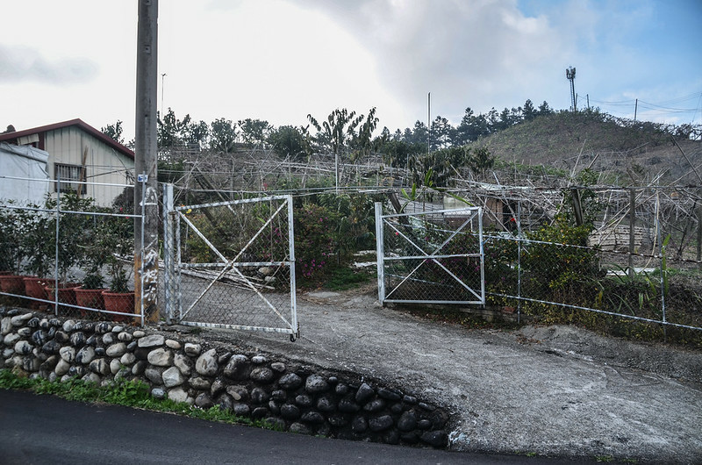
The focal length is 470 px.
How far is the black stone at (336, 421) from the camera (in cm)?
453.5
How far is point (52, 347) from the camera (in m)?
6.074
